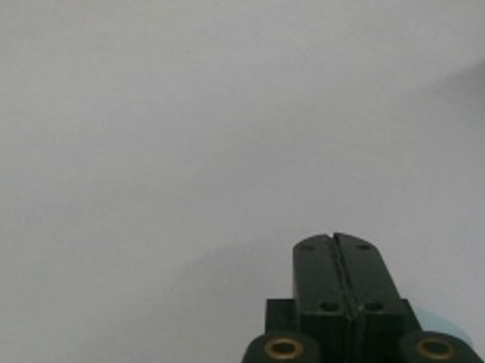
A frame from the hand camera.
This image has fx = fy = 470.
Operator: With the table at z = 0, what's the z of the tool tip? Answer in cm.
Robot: 2.4
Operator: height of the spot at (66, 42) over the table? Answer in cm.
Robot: 0.0
